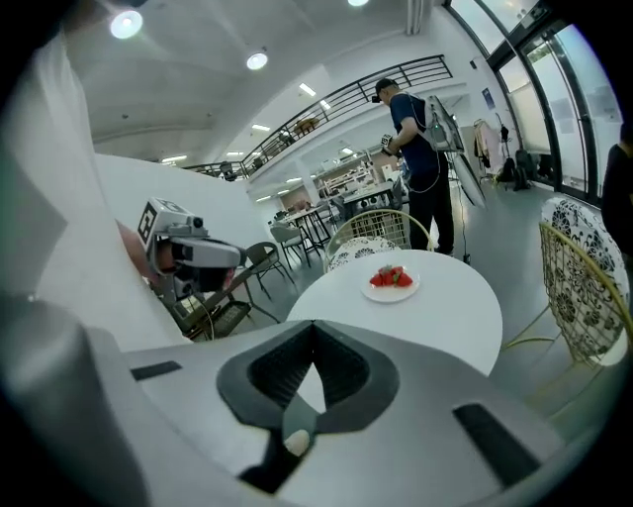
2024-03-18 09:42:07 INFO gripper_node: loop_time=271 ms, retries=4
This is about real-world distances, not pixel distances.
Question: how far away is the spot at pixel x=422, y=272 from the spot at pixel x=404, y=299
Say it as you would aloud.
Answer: Four inches.

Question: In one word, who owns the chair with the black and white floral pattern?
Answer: Unknown

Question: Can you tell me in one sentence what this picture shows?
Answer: A gripper's-eye view of a bright, modern room with a round white table holding a plate of red fruit, patterned chairs around it, and a person in a cap standing behind it.

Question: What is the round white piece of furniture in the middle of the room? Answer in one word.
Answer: Table

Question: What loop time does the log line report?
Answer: The log line reports a loop time of 271 ms.

